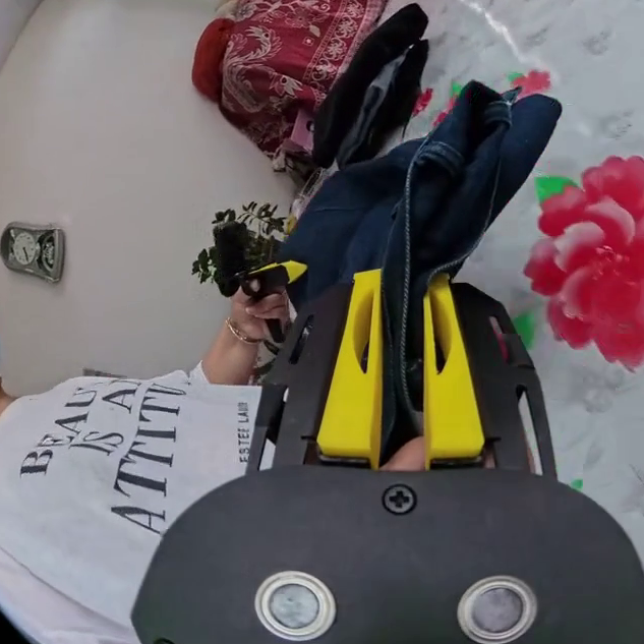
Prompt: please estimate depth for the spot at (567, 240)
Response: About 212 millimeters.

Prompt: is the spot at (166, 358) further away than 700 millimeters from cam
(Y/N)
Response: Y

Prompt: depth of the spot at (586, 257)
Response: Somewhere near 192 millimeters.

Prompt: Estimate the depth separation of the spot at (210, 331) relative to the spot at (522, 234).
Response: Around 1356 millimeters, I think.

